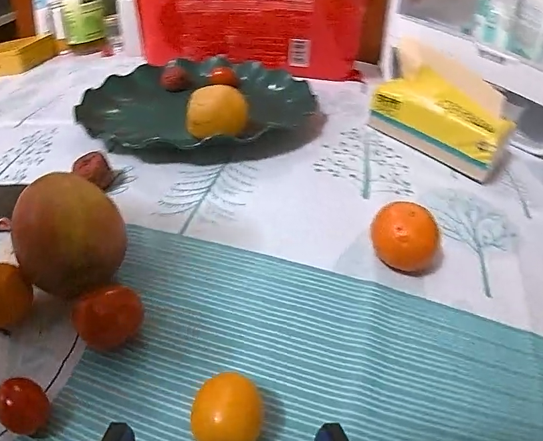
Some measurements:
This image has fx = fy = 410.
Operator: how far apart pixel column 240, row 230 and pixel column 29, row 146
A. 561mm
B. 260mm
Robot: B.
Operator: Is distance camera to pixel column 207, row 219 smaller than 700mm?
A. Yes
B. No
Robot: A.
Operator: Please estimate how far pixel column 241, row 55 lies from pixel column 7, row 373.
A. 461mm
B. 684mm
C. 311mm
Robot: A.
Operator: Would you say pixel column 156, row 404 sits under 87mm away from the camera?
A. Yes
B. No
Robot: B.
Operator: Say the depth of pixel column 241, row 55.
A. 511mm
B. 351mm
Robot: A.
